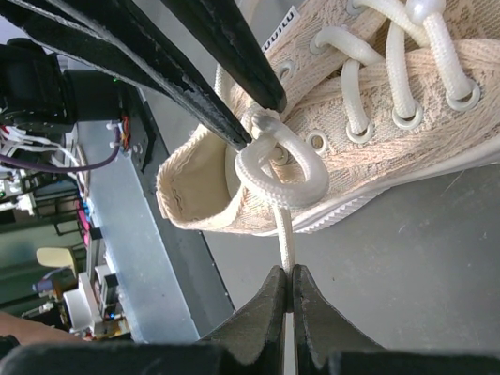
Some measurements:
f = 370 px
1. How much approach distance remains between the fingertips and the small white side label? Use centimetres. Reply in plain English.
The approach-axis offset between the TCP and the small white side label is 6.6 cm.
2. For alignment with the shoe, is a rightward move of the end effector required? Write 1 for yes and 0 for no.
1
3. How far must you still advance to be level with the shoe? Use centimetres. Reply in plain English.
Looking down the gripper's axis, the fingertips are behind the shoe by 0.7 cm.
